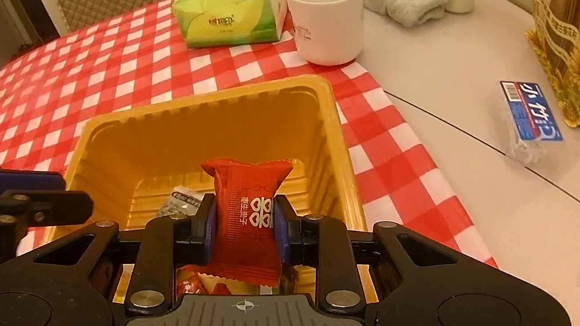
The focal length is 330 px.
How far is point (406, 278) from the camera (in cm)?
6.0
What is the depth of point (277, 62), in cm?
38.9
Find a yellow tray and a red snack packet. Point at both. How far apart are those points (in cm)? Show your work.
Yellow tray: pixel (130, 159), depth ≈ 29.4 cm
Red snack packet: pixel (244, 251), depth ≈ 12.8 cm
Gap across the image ≈ 10.7 cm
Depth gap = 29.4 - 12.8 = 16.6 cm
Total distance = √(gap across the image² + depth gap²) = √(10.7² + 16.6²) = 19.7 cm
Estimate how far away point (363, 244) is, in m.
0.085
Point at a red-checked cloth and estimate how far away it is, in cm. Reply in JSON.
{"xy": [28, 118], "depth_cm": 45.4}
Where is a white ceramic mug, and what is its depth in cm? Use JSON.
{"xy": [325, 4], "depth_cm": 30.4}
